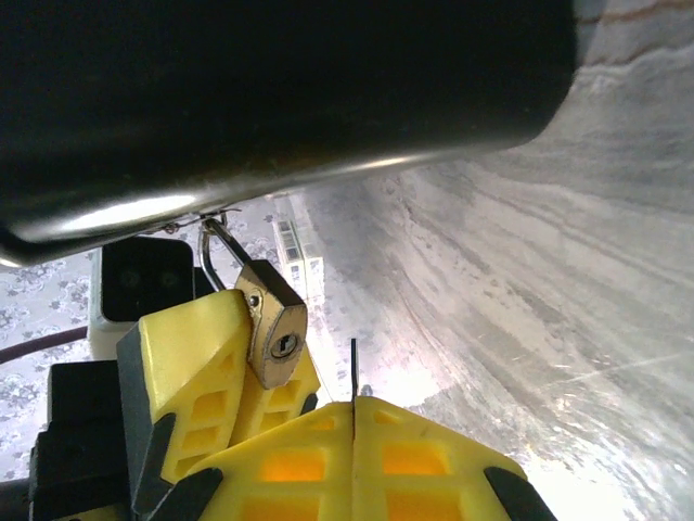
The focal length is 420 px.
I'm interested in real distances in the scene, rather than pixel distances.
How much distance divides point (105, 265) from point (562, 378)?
0.618 feet

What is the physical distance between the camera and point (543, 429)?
81mm

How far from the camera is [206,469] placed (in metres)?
0.064

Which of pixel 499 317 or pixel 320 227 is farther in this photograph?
pixel 320 227

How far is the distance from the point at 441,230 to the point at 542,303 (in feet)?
0.118

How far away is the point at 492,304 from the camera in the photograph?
0.088m

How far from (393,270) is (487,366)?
5.8 centimetres

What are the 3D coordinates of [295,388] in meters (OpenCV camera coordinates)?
(-0.018, 0.043, 0.142)

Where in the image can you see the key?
[354, 369]

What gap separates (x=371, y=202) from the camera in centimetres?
15.4

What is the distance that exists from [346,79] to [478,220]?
0.047 metres

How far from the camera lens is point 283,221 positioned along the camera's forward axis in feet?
1.465

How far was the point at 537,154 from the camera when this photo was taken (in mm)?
64

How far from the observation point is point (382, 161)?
0.192 ft

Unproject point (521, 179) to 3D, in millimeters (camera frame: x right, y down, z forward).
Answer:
(29, -13, 70)

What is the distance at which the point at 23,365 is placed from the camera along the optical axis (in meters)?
0.604

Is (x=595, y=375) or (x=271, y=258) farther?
(x=271, y=258)

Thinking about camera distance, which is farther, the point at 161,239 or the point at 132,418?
the point at 161,239
